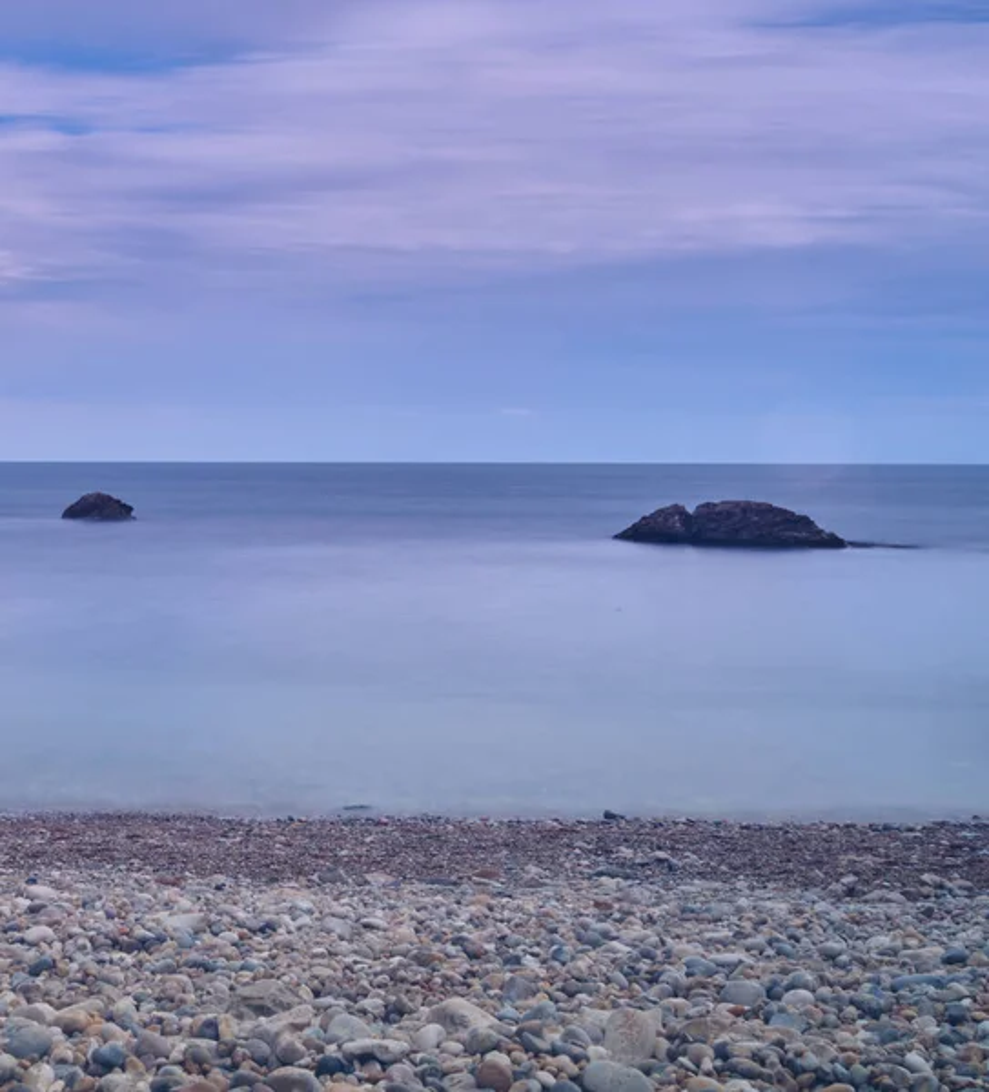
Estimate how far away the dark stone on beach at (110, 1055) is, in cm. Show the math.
Edges: (89, 1056), (127, 1056)
Physical size: about 11.6 cm
Size in the image = 127 - 89 = 38 px
Focal length: about 1340 px
Depth = focal length * physical size / size in the image = 1340 * 11.6 / 38 = 409.1 cm
